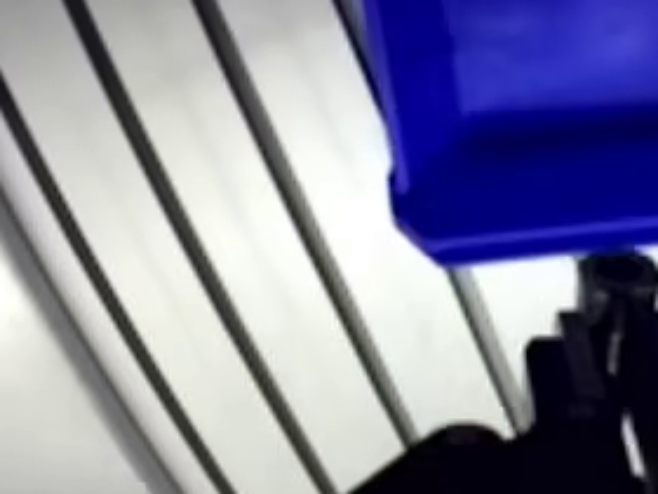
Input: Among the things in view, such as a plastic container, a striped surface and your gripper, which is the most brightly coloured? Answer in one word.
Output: Container
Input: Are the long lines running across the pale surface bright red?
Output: No, the lines on the pale surface are dark grey.
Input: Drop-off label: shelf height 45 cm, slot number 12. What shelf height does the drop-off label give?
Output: The label gives a shelf height of 45 cm.
Input: Hey, which is nearer the camera, the blue bin at pixel (635, 50) or the point at pixel (616, 281)?
Output: point at pixel (616, 281)
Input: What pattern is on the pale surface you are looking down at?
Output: Dark, slanted stripes
Input: Estimate the distance between the camera and the spot at pixel (381, 306). (in centimetres)
Output: 37
